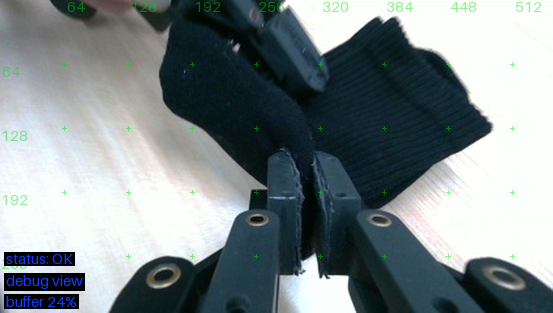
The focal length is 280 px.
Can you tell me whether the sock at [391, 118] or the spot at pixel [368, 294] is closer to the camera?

the spot at pixel [368, 294]

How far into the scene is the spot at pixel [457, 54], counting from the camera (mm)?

roughly 199 mm

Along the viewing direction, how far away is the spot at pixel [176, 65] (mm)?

roughly 87 mm

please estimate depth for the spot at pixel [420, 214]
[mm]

roughly 138 mm

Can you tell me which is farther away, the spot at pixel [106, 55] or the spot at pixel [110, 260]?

the spot at pixel [106, 55]

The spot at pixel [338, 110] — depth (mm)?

roughly 139 mm

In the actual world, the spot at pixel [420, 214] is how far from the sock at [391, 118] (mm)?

roughly 49 mm

